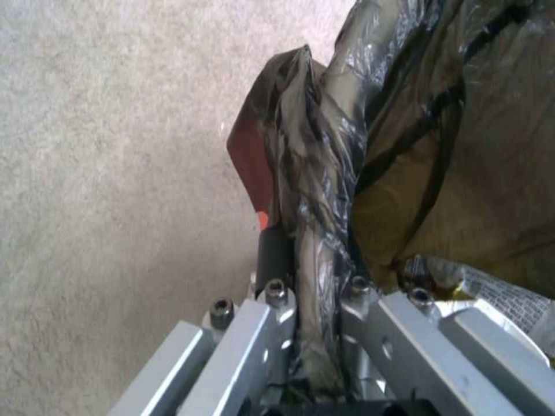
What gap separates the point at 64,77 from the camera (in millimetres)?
318

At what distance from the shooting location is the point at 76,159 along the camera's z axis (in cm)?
30.6

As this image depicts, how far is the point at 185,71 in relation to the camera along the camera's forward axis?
377 mm

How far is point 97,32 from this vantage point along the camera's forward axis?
342 mm

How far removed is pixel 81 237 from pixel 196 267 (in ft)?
0.393

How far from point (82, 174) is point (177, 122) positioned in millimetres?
115

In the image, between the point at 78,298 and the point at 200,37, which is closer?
the point at 78,298

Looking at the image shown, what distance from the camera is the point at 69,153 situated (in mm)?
304

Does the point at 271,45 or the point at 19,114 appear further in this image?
the point at 271,45

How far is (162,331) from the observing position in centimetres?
30.2

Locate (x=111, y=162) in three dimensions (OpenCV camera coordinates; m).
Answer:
(-0.188, -0.041, 0.319)

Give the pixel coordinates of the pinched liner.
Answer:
(315, 231)

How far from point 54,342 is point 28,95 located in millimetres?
200

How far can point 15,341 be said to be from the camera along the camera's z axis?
256 mm

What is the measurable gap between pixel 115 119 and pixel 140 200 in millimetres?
80

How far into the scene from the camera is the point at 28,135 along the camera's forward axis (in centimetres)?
29.2

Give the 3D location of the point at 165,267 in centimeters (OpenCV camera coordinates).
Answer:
(-12.5, 4.8, 31.7)
